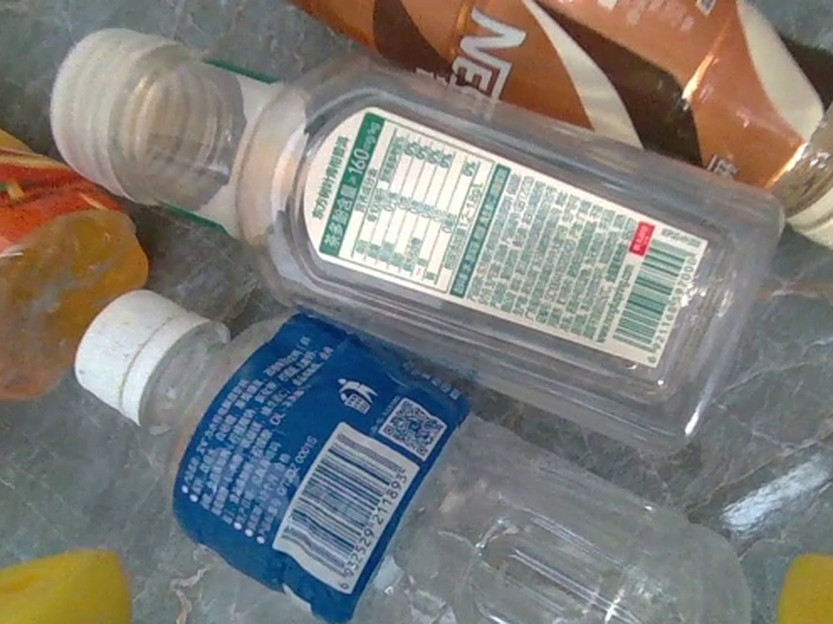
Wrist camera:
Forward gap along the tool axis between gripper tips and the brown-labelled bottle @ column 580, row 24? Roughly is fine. Approx. 0.07 m.
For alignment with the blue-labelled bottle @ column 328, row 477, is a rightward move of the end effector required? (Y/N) N.
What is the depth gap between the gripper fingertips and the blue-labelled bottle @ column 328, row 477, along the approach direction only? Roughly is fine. Looks like 0.04 m.
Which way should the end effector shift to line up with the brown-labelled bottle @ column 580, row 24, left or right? For the brown-labelled bottle @ column 580, row 24, it's right.
